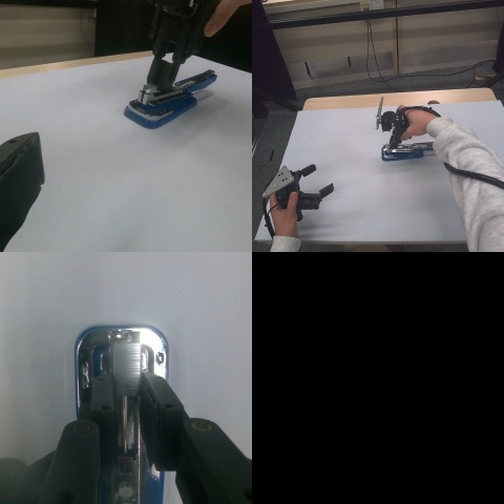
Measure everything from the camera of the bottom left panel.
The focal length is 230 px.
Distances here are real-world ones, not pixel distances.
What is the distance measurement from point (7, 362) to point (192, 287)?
129mm

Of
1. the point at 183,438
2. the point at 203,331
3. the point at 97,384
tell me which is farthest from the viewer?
the point at 203,331

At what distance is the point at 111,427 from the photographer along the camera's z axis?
7.6 cm

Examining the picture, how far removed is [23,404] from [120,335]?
78mm

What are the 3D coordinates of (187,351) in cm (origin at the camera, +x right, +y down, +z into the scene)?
(3.9, -1.7, 15.1)

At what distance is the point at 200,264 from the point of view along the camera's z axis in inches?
5.85

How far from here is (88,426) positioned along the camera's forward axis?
7.1 cm

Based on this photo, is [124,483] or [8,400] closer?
[124,483]

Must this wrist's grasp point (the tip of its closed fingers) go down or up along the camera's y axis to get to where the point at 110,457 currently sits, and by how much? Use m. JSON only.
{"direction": "down", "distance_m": 0.020}

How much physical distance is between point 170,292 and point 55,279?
0.074 m

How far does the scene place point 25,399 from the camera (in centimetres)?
14.5

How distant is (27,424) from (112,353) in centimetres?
8.4

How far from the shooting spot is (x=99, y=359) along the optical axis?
13.0 cm

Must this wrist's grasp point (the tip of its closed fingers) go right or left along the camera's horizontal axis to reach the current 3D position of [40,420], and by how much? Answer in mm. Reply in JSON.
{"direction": "left", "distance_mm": 56}

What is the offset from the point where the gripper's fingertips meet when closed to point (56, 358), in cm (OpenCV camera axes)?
(-4.5, -1.9, 3.2)

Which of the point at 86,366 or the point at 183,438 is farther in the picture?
the point at 86,366

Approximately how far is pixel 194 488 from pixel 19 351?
0.127 m

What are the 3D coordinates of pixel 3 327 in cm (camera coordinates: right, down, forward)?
(-7.9, -3.3, 14.1)

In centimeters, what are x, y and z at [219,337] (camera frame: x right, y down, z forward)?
(6.0, -2.6, 15.2)

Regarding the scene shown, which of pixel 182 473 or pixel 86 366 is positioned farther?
pixel 86 366

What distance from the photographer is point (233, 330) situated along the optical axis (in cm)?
15.3

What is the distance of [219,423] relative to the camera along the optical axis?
0.156 meters

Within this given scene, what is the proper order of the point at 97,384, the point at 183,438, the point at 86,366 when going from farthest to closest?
the point at 86,366 > the point at 97,384 > the point at 183,438

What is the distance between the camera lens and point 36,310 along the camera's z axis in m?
0.142

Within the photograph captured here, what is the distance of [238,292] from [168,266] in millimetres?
48

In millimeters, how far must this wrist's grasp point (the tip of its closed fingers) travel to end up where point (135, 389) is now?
10

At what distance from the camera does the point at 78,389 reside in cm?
13.4
